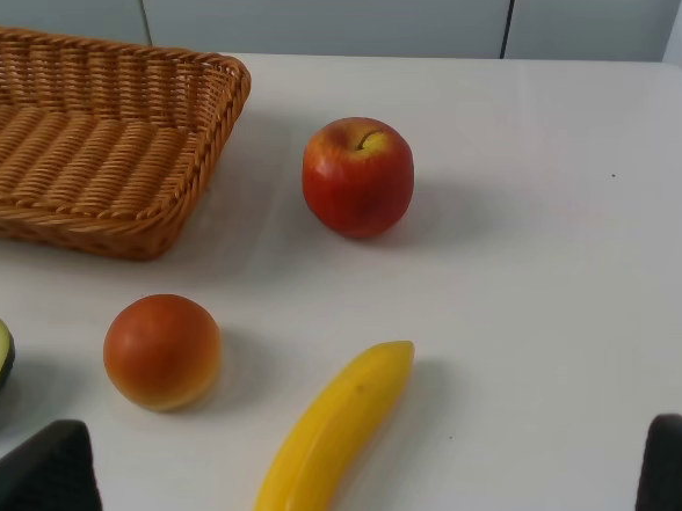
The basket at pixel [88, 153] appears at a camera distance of 22.0 in.
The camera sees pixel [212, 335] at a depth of 16.4 in.
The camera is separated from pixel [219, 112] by 20.2 in.
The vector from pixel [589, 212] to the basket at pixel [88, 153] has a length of 15.3 in.
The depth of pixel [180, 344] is 15.6 in.
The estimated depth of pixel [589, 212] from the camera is 21.0 in.
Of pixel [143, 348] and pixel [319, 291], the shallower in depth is pixel [143, 348].
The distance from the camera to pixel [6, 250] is 20.0 in.
